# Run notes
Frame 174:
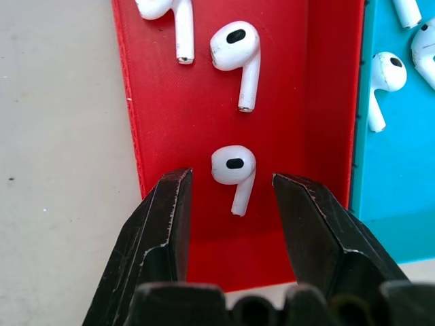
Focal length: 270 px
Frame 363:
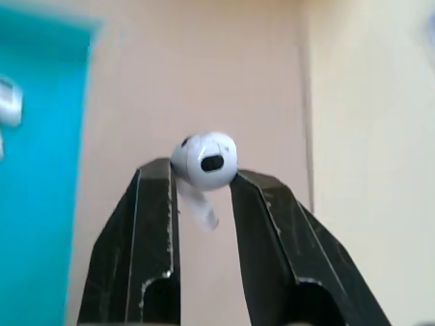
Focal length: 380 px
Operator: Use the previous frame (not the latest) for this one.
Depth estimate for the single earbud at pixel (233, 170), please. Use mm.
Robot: Looks like 109 millimeters.
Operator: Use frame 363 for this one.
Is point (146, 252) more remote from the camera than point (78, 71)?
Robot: no
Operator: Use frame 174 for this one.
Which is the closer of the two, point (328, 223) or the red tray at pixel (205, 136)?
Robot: The nearer one is point (328, 223).
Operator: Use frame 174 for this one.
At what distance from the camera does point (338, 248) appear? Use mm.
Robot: Roughly 63 millimeters from the viewpoint.
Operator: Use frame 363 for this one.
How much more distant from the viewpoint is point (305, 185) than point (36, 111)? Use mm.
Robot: My estimate is 90 millimeters.
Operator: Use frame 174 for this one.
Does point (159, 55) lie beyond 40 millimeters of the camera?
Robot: yes
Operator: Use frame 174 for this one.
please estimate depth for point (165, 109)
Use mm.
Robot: It's 110 millimeters away.
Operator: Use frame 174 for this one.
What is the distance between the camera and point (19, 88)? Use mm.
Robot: Roughly 105 millimeters from the viewpoint.
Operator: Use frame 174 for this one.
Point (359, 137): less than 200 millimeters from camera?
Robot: yes
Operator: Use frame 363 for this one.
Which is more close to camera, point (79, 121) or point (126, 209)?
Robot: Going with point (126, 209).
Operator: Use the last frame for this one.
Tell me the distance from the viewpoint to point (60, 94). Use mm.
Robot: Depth: 170 millimeters.
